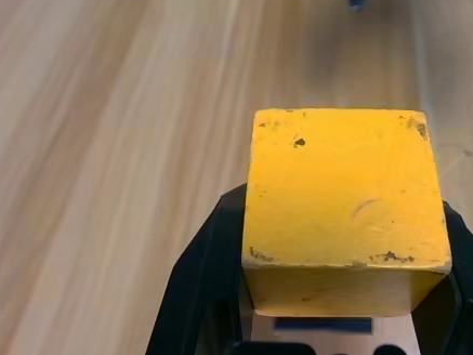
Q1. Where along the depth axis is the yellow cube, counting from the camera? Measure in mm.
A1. 88 mm

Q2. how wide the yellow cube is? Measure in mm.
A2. 41 mm

